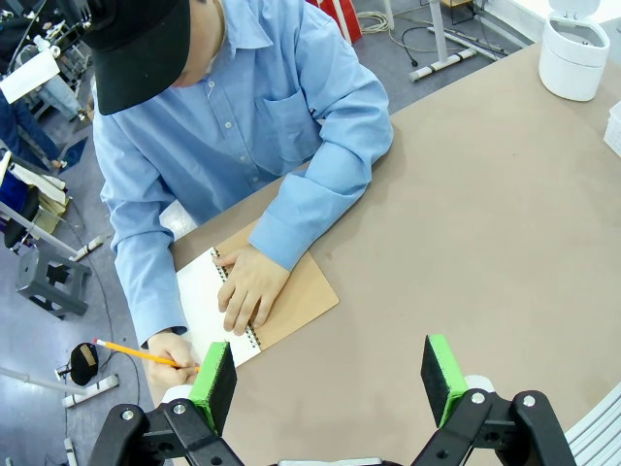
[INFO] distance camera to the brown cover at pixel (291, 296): 20.4 in.
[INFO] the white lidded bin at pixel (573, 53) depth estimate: 16.8 in.
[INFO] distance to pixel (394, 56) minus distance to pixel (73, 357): 18.1 in.
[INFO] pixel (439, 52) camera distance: 70.1 in.
